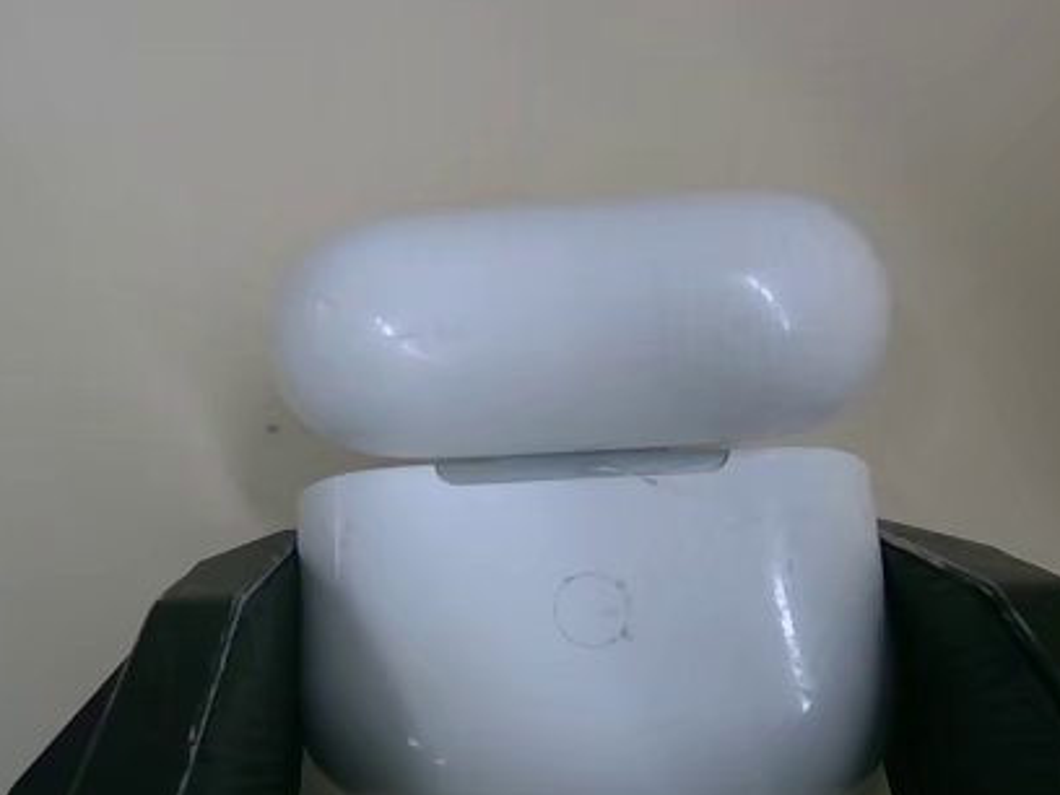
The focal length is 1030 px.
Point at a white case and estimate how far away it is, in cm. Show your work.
Pixel: (588, 635)
Edges: (303, 525), (872, 513)
Span in the image = sqrt((872 - 303)^2 + (525 - 513)^2) = 569 px
True span ≈ 4.8 cm
Depth = focal length * true span / span in the image = 1030 * 4.8 / 569 = 8.7 cm
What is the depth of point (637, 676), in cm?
8.0
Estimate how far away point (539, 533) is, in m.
0.083
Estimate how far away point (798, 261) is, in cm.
7.8
